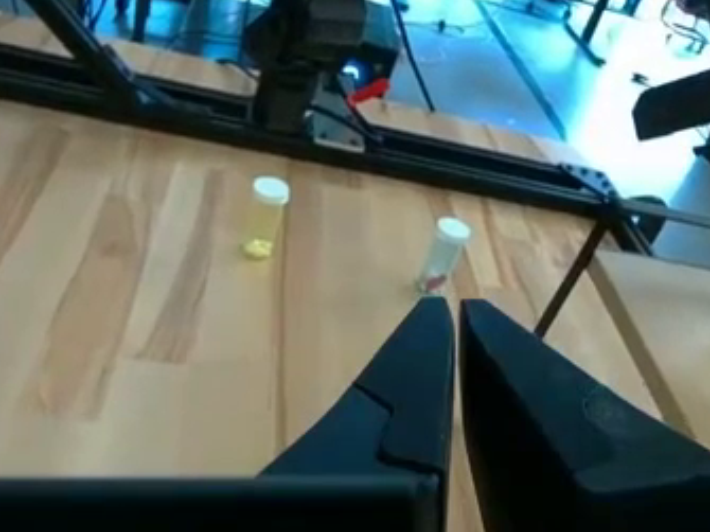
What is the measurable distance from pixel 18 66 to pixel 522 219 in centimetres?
50.2

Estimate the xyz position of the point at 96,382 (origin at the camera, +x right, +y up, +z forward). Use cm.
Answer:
(-14.7, -6.6, 41.1)

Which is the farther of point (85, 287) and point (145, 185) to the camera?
point (145, 185)

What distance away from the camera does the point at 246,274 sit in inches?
20.37

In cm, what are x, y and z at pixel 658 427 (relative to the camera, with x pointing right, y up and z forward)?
(3.0, -1.6, 6.6)

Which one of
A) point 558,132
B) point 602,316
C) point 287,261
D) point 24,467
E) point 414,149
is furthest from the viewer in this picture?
point 558,132

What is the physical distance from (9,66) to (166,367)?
1.239 ft

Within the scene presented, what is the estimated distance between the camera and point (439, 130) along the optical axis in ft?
2.564

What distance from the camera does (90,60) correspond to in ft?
1.970

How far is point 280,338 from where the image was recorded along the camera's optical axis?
1.558 ft

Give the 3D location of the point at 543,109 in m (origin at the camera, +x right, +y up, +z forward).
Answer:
(0.937, 0.779, 3.322)

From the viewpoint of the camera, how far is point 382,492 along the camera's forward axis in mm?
38

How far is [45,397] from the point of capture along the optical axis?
0.394 meters

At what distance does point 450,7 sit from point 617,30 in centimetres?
117.5

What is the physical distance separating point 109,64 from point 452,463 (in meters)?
0.443

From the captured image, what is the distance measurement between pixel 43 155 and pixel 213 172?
135mm

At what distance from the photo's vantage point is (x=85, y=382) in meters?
0.409

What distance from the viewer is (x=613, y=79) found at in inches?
159.65

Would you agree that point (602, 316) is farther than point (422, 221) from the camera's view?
No

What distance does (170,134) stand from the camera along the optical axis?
646 millimetres

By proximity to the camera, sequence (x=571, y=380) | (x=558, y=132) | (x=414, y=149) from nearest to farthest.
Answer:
(x=571, y=380) → (x=414, y=149) → (x=558, y=132)

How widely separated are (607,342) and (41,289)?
0.425 meters

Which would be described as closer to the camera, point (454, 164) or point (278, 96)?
point (278, 96)
